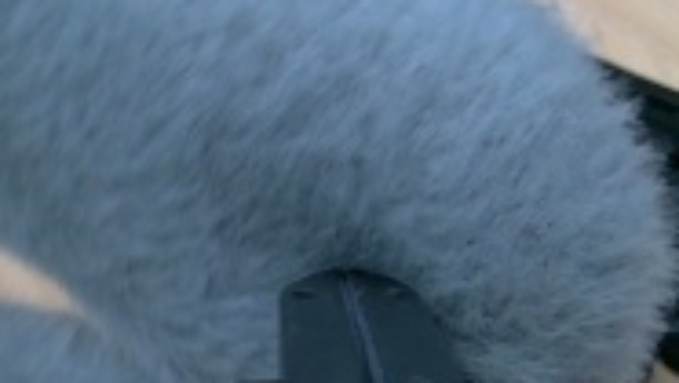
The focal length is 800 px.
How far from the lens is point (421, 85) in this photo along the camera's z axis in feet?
0.311

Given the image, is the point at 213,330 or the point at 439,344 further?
the point at 213,330

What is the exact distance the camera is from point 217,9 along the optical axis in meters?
0.095

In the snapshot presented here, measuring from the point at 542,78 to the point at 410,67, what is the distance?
0.051ft

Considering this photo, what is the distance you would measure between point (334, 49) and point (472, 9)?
0.055 ft

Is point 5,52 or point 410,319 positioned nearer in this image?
point 410,319

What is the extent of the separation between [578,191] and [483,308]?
1.8cm

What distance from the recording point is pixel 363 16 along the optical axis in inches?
3.73

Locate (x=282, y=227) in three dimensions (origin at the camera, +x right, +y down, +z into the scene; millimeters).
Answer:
(-7, 5, 103)

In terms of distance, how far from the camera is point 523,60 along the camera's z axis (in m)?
0.096

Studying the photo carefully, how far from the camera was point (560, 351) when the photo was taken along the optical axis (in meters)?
0.103

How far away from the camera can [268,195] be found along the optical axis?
0.326ft

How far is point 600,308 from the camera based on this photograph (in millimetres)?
101

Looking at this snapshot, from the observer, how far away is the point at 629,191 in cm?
9.9

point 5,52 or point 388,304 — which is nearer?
point 388,304

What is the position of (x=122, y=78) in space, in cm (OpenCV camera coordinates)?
(-2.7, -1.4, 9.8)

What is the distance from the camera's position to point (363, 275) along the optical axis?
0.345 feet

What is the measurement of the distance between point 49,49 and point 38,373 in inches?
3.91

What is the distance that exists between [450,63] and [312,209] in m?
0.024

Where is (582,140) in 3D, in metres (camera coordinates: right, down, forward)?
(0.028, -0.006, 0.097)
